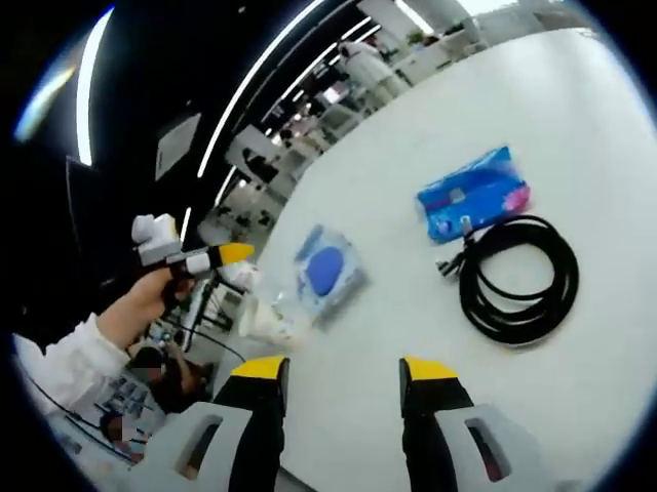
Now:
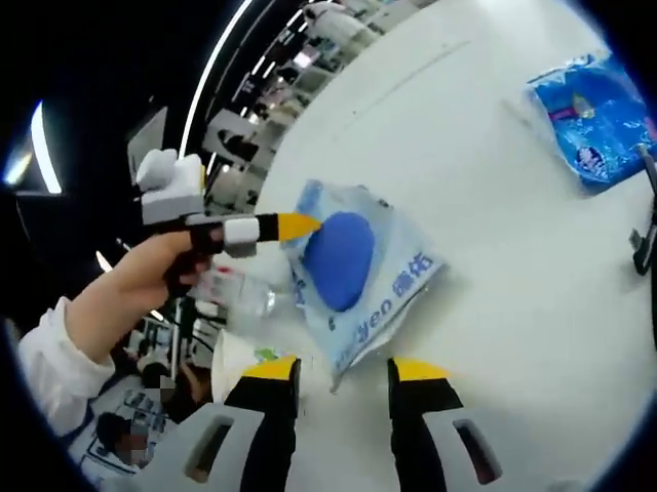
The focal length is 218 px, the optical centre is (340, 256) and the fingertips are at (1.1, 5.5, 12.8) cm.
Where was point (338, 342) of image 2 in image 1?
[317, 310]
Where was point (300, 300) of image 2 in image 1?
[300, 292]
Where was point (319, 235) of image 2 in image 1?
[315, 258]
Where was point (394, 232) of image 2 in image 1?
[350, 259]
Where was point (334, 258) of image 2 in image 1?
[321, 271]
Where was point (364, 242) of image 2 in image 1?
[337, 264]
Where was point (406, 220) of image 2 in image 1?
[355, 254]
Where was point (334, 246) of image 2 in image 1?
[322, 265]
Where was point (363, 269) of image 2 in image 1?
[334, 277]
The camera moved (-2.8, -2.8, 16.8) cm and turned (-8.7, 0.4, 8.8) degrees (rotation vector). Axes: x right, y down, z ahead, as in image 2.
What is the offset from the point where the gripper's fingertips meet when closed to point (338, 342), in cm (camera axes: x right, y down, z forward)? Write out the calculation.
In image 1: (317, 310)
Lens distortion: small
With the camera's turn undone = (317, 310) rotated by (8.7, -0.4, -8.8) degrees = (322, 279)
Parallax in y = 279 - 342 = -63 px
Pixels from centre = 279 - 256 = 23 px
Depth = (focal length × move down - pixels from centre × move ahead) / parallax = (218 × (-2.8) - 23 × 16.8) / (-63) = (-610.4 - 386.4) / (-63) = -996.8 / (-63) = 15.8 cm
Right of the camera ≈ -0.2 cm
Down from the camera ≈ 6.6 cm
From the fingertips = (right, down, depth) - fingertips = (-0.2, 6.6, 15.8) - (1.1, 5.5, 12.8) = (-1.3, 1.1, 3.0) cm
Is that point where the fingertips would close? no
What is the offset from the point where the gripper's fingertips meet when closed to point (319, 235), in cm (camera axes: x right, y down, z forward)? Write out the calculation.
In image 1: (315, 258)
Lens distortion: small
With the camera's turn undone = (315, 258) rotated by (8.7, -0.4, -8.8) degrees = (311, 229)
Parallax in x = 311 - 319 = -8 px, too small to triangulate
Depth ≈ 22.4 cm
Right of the camera = (x - centre x) × depth / focal length = (319 - 340) × 22.4 / 218 = -2.2 cm
Down from the camera = (y - centre y) × depth / focal length = (235 - 256) × 22.4 / 218 = -2.2 cm
From the fingertips = (right, down, depth) - fingertips = (-2.2, -2.2, 22.4) - (1.1, 5.5, 12.8) = (-3.3, -7.7, 9.6) cm
Is that point where the fingertips would close? no
